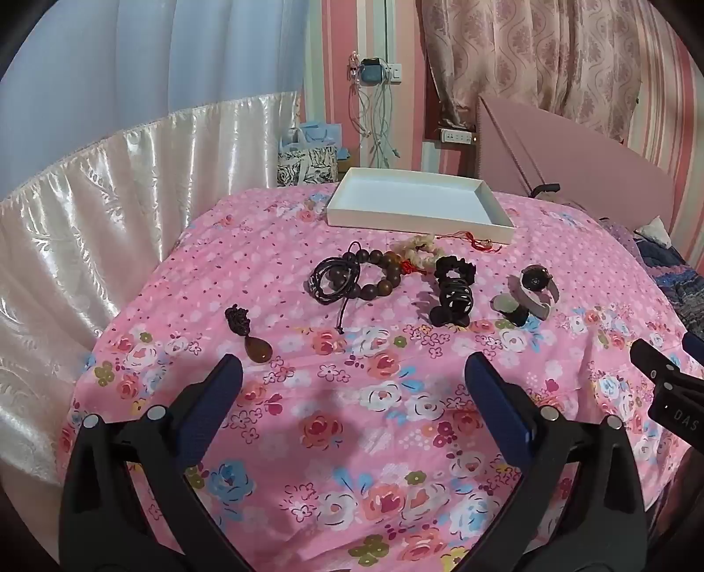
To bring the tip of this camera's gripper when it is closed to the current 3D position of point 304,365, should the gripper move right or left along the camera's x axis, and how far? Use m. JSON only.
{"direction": "left", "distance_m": 0.045}

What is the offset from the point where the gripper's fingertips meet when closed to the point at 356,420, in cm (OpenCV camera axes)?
(0.5, 8.2, 7.6)

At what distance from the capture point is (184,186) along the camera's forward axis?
46.3cm

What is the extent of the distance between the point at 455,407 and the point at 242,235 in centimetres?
40.4

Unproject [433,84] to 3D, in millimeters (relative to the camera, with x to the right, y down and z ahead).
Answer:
(357, -853, 918)

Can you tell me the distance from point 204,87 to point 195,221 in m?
0.290

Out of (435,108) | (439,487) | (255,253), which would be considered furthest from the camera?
(435,108)

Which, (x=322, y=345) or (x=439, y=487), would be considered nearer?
(x=439, y=487)

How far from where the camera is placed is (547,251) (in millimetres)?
394

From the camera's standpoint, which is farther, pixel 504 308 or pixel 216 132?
pixel 216 132

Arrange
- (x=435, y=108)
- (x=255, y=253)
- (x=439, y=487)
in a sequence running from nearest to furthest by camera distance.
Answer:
(x=439, y=487), (x=255, y=253), (x=435, y=108)

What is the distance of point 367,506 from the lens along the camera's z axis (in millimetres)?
147

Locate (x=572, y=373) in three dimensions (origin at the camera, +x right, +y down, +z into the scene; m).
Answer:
(0.244, 0.103, 0.213)

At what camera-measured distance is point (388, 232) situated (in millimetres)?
448

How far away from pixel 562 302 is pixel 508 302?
4.16 inches

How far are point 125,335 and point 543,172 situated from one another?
1529 mm

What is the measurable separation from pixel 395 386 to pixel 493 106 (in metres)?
1.219

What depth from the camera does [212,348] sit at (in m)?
0.257

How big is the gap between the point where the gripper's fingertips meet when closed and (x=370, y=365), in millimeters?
130

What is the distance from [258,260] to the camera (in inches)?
14.89

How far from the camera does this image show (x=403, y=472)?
167mm

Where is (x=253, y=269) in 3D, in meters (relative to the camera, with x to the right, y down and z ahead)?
(-0.138, -0.016, 0.365)

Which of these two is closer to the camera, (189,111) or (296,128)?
(189,111)

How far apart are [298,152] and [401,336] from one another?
72.0 centimetres

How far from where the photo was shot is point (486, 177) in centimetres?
103.9

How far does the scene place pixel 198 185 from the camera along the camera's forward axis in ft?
1.655

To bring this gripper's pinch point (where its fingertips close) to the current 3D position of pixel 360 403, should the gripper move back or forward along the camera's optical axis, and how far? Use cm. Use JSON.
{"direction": "forward", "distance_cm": 8.8}
